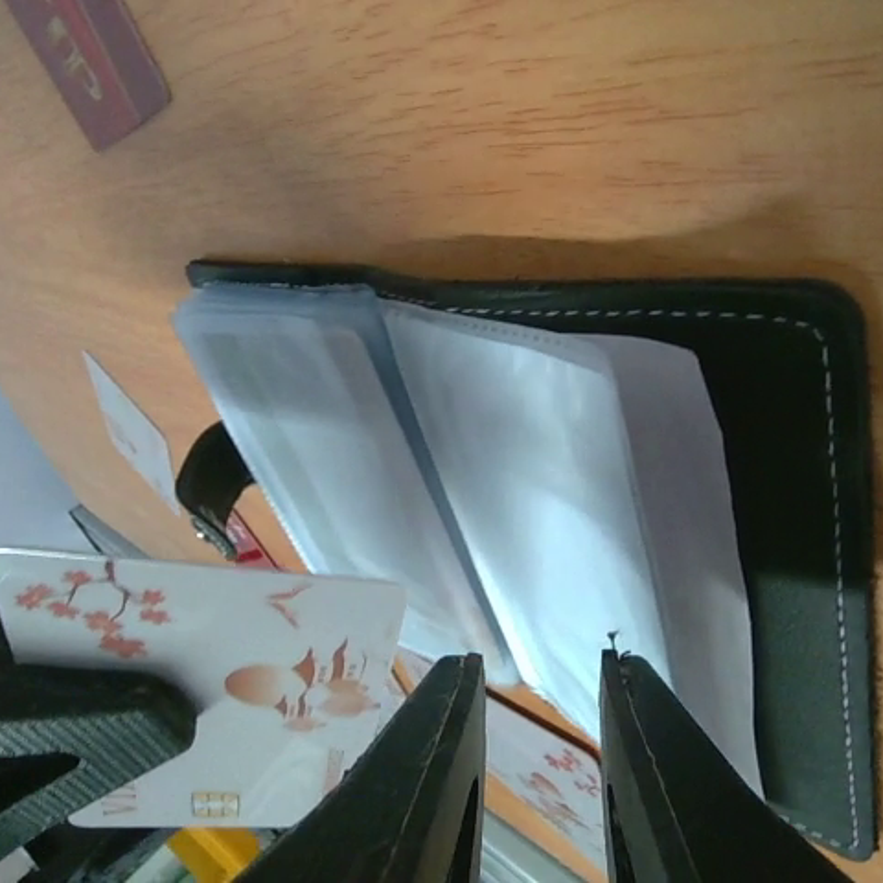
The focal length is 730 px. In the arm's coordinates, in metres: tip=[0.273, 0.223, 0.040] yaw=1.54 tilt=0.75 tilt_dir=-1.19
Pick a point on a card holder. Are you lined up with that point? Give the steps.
Card holder: pixel (777, 344)
Where the gripper would land if lowered straight down: (615, 613)
Offset right in the picture ≈ 0.009 m
Offset up in the picture ≈ 0.044 m
Picture right, in the arm's axes = (cos(yaw), sin(yaw)) = (cos(1.54), sin(1.54)) = (0.031, 1.000)
Picture up, in the arm's axes = (-sin(yaw), cos(yaw)) = (-1.000, 0.031)
Move = offset right × picture right + offset up × picture up = 0.009 × (0.031, 1.000) + 0.044 × (-1.000, 0.031) = (-0.044, 0.010) m
Target = tip + move = (0.273, 0.223) + (-0.044, 0.010) = (0.229, 0.233) m
Length of the move = √((-0.044)² + 0.010²) = 0.045 m
Lined up (within 0.02 m)? 0.045 ≥ 0.02, so no
